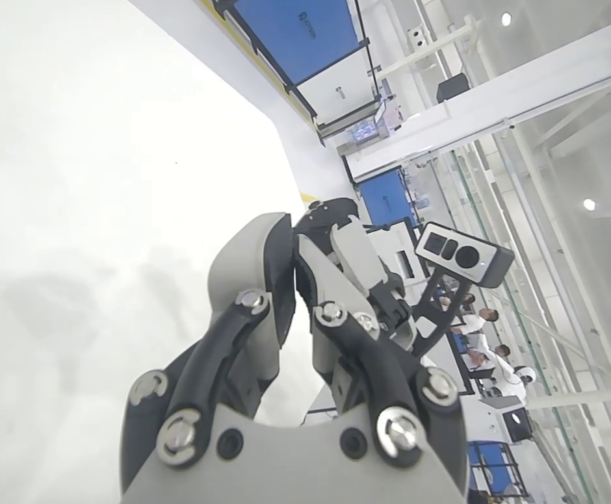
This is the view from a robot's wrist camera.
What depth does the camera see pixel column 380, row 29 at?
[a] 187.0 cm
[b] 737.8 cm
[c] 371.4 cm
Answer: c
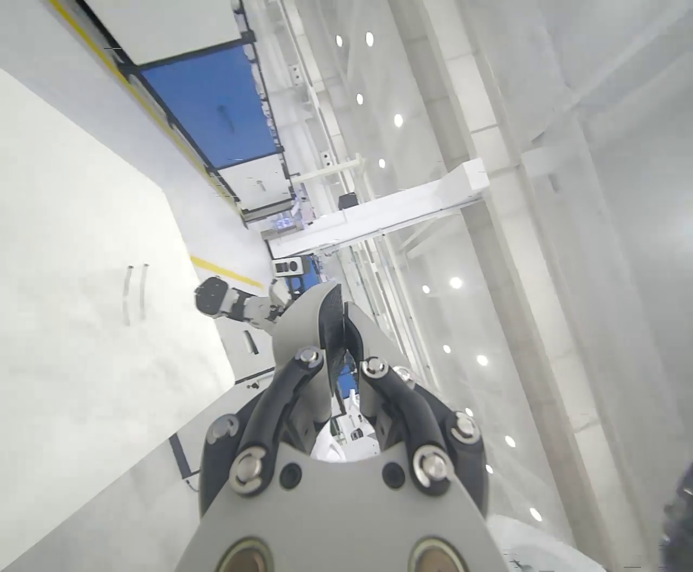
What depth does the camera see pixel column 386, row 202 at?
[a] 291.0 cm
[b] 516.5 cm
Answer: a
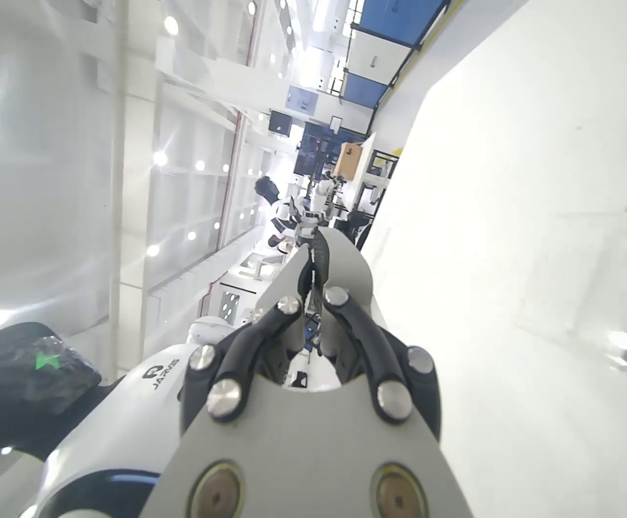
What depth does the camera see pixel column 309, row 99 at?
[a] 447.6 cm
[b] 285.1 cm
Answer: a
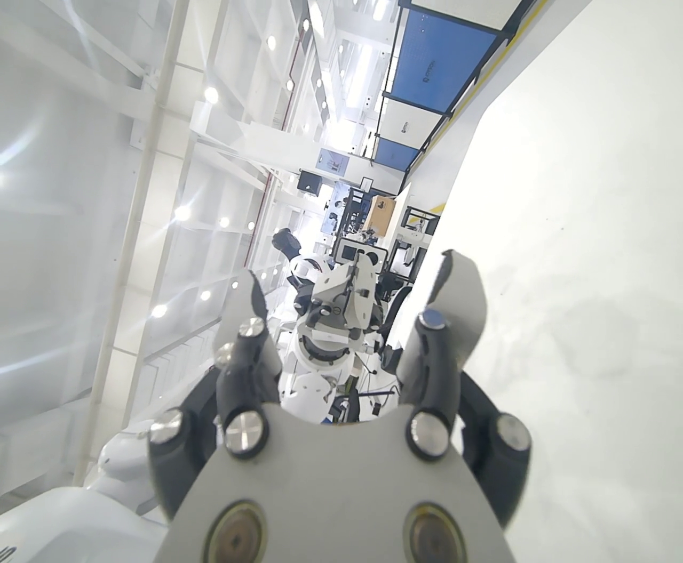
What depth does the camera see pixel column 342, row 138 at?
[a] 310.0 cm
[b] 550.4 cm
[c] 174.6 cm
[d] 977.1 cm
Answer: b
